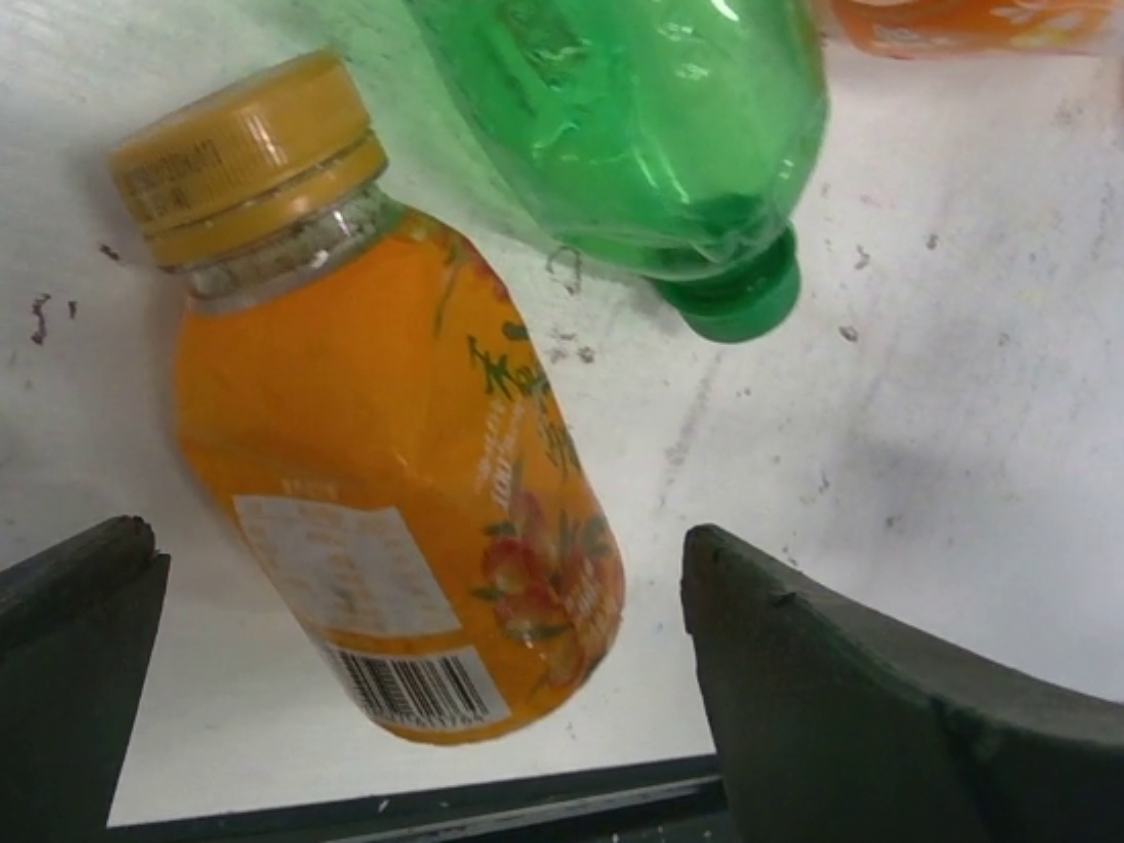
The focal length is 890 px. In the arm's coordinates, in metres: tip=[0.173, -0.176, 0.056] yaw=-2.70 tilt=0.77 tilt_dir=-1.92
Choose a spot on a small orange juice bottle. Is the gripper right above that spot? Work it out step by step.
Small orange juice bottle: pixel (392, 468)
Going straight down, the gripper lands at: (415, 538)
Error right in the picture ≈ -0.008 m
Error up in the picture ≈ 0.017 m
Picture right, in the arm's axes = (cos(yaw), sin(yaw)) = (cos(-2.70), sin(-2.70)) = (-0.904, -0.427)
Picture up, in the arm's axes = (-sin(yaw), cos(yaw)) = (0.427, -0.904)
Move = error right × picture right + error up × picture up = -0.008 × (-0.904, -0.427) + 0.017 × (0.427, -0.904) = (0.014, -0.012) m
Goal = tip + move = (0.173, -0.176) + (0.014, -0.012) = (0.187, -0.188) m
Distance to move = √(0.014² + (-0.012)²) = 0.018 m
Lined up (within 0.02 m)? 0.018 < 0.02, so yes
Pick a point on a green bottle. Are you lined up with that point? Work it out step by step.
Green bottle: pixel (608, 78)
Going straight down, the gripper lands at: (415, 538)
Error right in the picture ≈ 0.036 m
Error up in the picture ≈ 0.071 m
Picture right, in the arm's axes = (cos(yaw), sin(yaw)) = (cos(-2.70), sin(-2.70)) = (-0.904, -0.427)
Picture up, in the arm's axes = (-sin(yaw), cos(yaw)) = (0.427, -0.904)
Move = error right × picture right + error up × picture up = 0.036 × (-0.904, -0.427) + 0.071 × (0.427, -0.904) = (-0.002, -0.080) m
Goal = tip + move = (0.173, -0.176) + (-0.002, -0.080) = (0.171, -0.256) m
Distance to move = √((-0.002)² + (-0.080)²) = 0.080 m
Lined up (within 0.02 m)? 0.080 ≥ 0.02, so no
